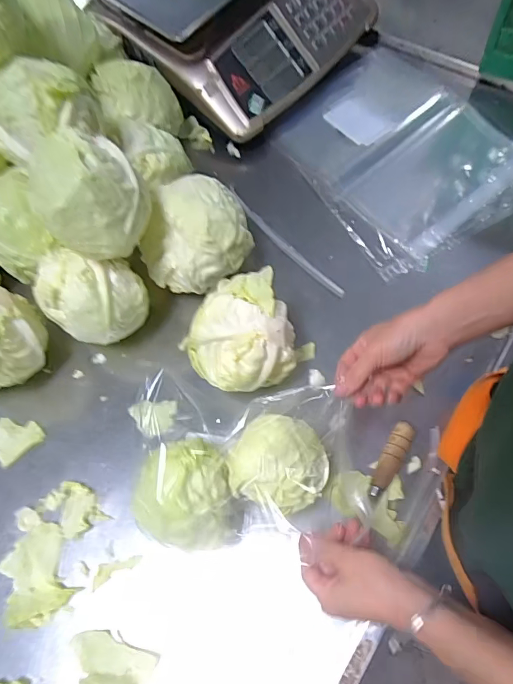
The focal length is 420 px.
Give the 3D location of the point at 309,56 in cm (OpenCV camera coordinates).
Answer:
(9.5, -41.8, 76.3)

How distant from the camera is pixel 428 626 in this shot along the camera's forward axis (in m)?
0.25

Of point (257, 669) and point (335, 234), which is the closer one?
point (257, 669)

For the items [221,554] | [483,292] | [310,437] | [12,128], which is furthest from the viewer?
[12,128]

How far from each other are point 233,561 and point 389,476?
20.9cm

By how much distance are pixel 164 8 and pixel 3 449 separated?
2.301 feet

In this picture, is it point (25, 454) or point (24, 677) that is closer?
point (24, 677)

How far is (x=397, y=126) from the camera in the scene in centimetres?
73.4

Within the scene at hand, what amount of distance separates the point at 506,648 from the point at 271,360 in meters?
0.33

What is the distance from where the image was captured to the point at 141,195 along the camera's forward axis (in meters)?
0.52

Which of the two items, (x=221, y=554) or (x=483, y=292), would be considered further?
(x=221, y=554)

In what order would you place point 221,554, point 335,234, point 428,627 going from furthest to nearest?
point 335,234, point 221,554, point 428,627

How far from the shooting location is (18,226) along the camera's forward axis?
57.6cm

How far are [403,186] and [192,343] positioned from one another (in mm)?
413

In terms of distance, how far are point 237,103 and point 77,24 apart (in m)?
0.21

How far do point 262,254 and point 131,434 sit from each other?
31.3 cm

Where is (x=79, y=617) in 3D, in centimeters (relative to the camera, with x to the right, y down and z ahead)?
(-19.6, 31.0, 42.8)

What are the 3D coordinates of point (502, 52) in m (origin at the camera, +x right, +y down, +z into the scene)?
(0.390, -0.427, 0.727)

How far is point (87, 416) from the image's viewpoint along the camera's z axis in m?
0.56

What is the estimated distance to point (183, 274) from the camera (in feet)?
1.84

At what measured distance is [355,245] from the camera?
639mm

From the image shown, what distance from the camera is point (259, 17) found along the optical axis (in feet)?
2.48

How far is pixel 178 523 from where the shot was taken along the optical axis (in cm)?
35.9
